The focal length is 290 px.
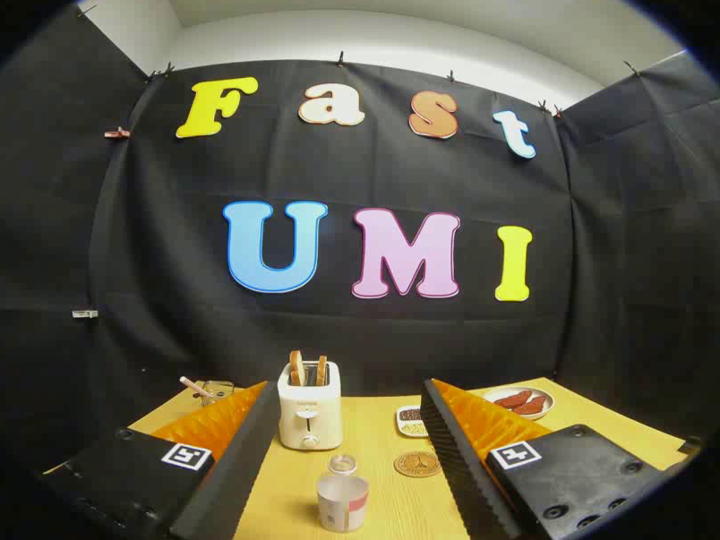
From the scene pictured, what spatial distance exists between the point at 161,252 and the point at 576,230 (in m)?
1.597

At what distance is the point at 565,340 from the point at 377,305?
89.2 centimetres

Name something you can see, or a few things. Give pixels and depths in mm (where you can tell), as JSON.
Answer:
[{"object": "sausage plate", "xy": [519, 399], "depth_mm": 630}, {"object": "round embossed coaster", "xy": [417, 463], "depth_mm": 401}, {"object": "white toaster", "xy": [309, 415], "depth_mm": 437}, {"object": "small clear cylindrical bottle", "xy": [342, 494]}, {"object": "yellow wooden table", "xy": [394, 523]}, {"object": "small dish", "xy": [412, 421], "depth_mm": 575}]

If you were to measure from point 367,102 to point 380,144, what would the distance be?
0.222 meters

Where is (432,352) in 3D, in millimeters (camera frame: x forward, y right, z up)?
(880, 229, -300)

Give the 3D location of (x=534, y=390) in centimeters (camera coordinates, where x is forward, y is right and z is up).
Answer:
(66.8, 49.9, -39.6)

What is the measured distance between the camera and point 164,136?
0.775m

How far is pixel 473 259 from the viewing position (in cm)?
92.9

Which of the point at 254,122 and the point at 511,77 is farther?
the point at 511,77

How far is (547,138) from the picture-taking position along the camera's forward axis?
3.493 ft

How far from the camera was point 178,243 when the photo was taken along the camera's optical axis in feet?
2.520

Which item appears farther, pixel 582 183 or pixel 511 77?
pixel 511 77

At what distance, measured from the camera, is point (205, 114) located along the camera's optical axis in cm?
81.2

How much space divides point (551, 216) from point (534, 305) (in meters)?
0.436

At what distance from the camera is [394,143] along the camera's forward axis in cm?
91.1

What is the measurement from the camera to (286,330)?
31.92 inches

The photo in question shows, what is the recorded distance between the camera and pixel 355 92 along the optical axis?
0.907m
